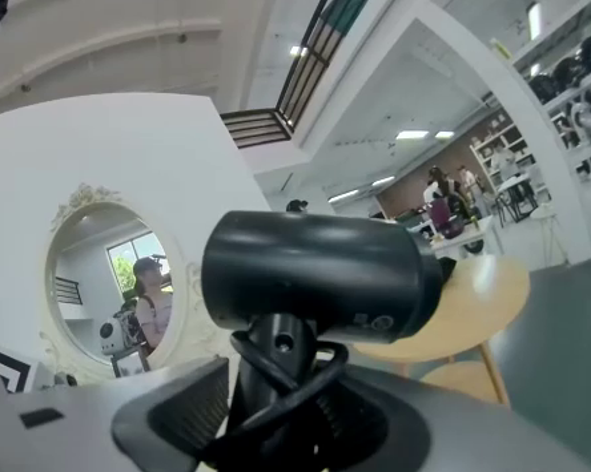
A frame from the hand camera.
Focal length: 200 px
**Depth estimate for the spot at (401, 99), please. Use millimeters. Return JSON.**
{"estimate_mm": 2691}

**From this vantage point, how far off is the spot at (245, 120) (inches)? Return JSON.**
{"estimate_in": 119.6}

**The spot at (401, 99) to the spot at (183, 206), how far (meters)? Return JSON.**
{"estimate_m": 3.525}

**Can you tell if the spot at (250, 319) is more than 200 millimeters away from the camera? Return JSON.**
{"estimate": false}

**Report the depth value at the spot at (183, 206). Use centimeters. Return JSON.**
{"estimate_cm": 67.4}

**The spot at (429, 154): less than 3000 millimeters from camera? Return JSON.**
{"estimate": false}

